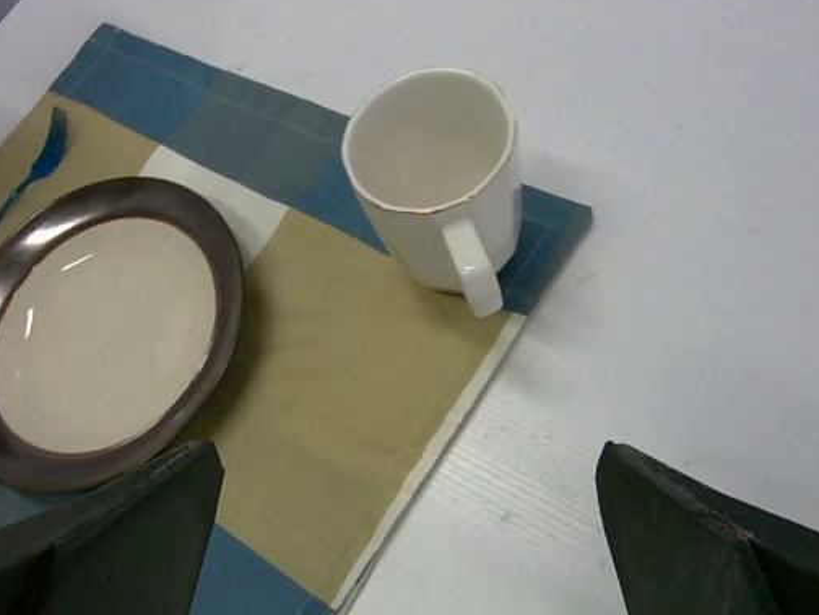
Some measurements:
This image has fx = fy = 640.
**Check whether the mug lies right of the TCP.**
yep

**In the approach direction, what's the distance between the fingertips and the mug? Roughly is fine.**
9 in

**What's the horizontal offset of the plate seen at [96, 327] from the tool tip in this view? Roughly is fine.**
left: 8 in

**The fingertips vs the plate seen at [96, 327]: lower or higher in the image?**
lower

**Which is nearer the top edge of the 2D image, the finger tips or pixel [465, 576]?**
the finger tips

